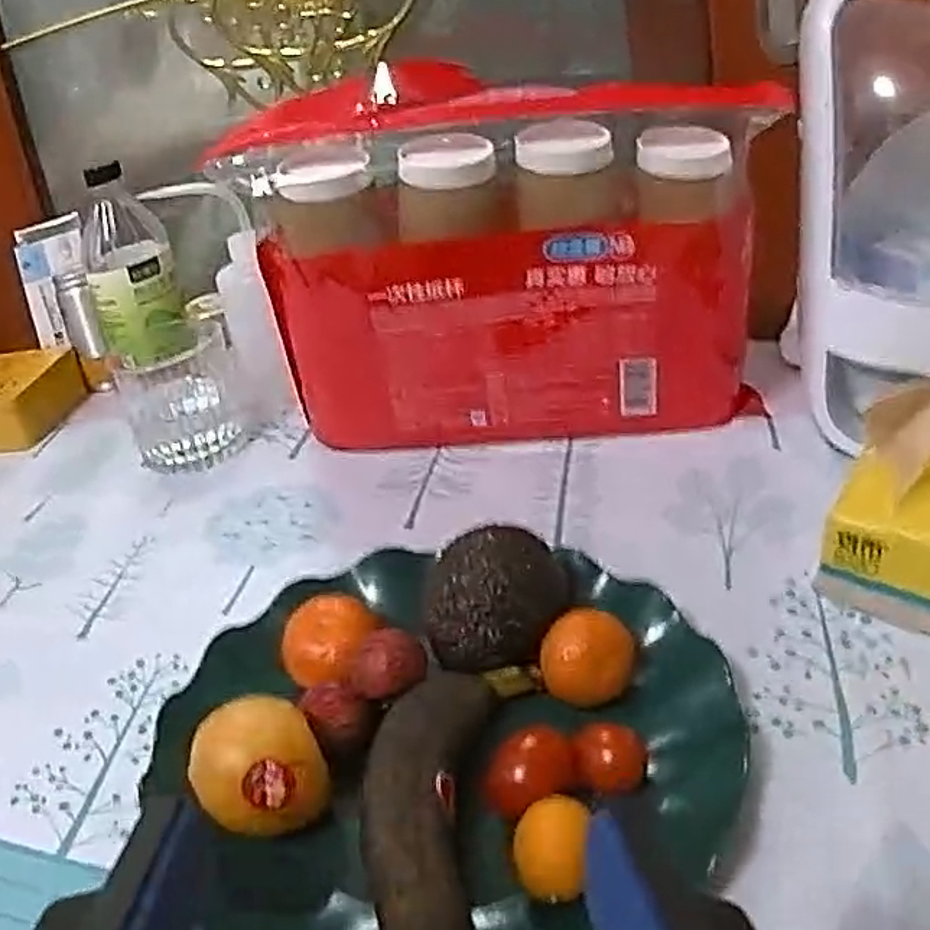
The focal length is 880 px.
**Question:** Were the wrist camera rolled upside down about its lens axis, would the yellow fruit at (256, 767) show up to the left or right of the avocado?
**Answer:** right

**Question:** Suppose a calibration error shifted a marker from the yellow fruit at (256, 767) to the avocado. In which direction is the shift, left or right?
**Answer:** right

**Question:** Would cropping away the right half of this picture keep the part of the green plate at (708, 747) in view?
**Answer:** no

